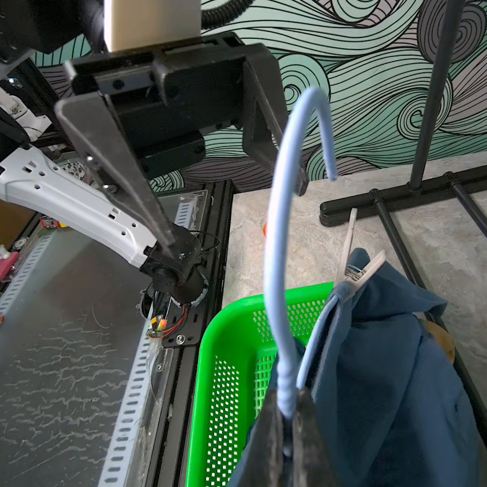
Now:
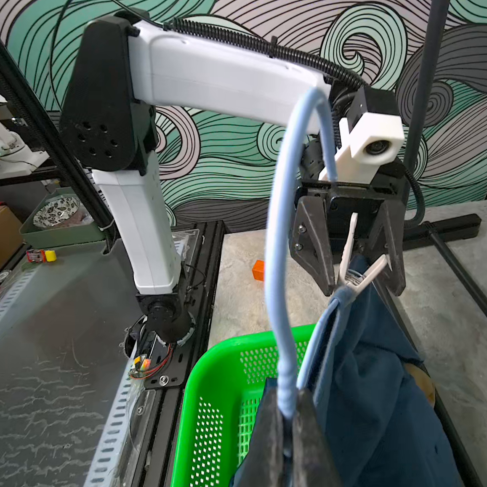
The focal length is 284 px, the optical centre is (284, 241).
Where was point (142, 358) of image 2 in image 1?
[158, 319]
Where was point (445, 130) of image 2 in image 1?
[474, 66]
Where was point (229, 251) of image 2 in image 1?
[239, 212]
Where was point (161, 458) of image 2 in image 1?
[182, 410]
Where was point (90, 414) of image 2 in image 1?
[113, 371]
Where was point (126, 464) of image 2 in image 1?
[150, 416]
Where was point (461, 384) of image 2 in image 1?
[481, 340]
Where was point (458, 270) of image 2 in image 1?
[482, 223]
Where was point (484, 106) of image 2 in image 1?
out of view
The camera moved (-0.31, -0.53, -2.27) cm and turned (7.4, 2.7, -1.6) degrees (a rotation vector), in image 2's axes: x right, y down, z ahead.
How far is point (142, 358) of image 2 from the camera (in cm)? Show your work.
Same point in image 1: (158, 319)
Lens distortion: small, but non-square pixels can throw off triangulation
Depth ≈ 51.2 cm
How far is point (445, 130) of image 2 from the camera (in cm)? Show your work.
Same point in image 1: (474, 66)
Lens distortion: small, but non-square pixels can throw off triangulation
Depth ≈ 65.0 cm
